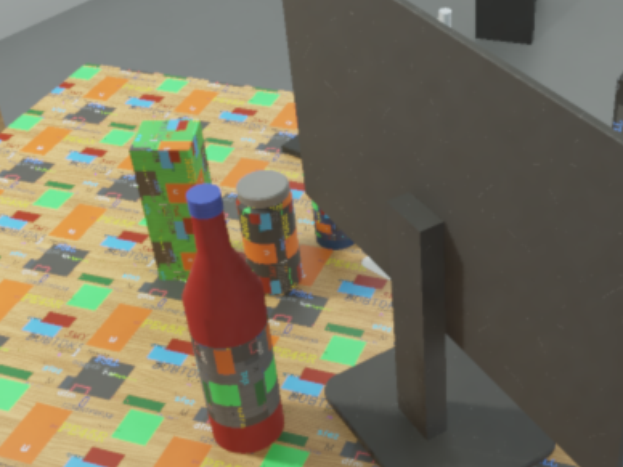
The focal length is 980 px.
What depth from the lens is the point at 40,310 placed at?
124.3 cm

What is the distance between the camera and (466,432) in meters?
1.00

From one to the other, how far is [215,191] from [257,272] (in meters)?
0.33

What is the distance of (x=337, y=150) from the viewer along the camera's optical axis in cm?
100.3

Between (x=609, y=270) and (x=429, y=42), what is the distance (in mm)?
233

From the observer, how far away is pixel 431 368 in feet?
3.10

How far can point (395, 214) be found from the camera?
34.23 inches

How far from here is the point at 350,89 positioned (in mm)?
922

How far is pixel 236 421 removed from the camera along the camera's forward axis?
999 mm

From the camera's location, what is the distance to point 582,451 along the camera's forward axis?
0.78 m

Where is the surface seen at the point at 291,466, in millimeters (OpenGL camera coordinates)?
(-19, -235, -1009)

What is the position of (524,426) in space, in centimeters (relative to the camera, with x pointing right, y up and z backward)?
(22.0, -19.9, -100.3)

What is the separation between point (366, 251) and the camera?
1.03 metres

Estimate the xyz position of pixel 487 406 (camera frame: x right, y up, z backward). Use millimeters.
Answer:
(186, -183, -1029)
